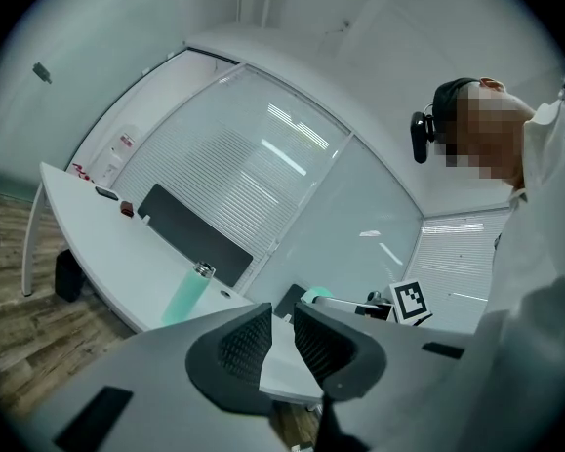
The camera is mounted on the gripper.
Question: whether pixel column 399, row 134 is farther from the viewer than the bottle located at column 183, row 297
Answer: yes

Question: whether pixel column 396, row 204 is farther from the viewer than pixel column 268, row 278
Answer: yes

Question: whether pixel column 156, row 260 is farther from the viewer than pixel column 214, row 280
Answer: no

Question: whether pixel column 315, row 310 is farther from the viewer than pixel column 156, row 168
Answer: no

Question: Find the distance between the bottle located at column 183, row 297 and pixel column 396, row 204. I need it in cm. Round it.
Answer: 171 cm

Question: Based on this photo, what's the distance between pixel column 214, row 280 and pixel column 315, row 310 (cm)? Round it.
Answer: 87 cm

Question: How far does pixel column 156, row 168 sit from pixel column 399, row 134 (cm)? Round it.
Answer: 239 cm

Question: So how far is pixel column 156, row 260 from pixel column 268, row 278 (cm)? Round it.
Answer: 65 cm

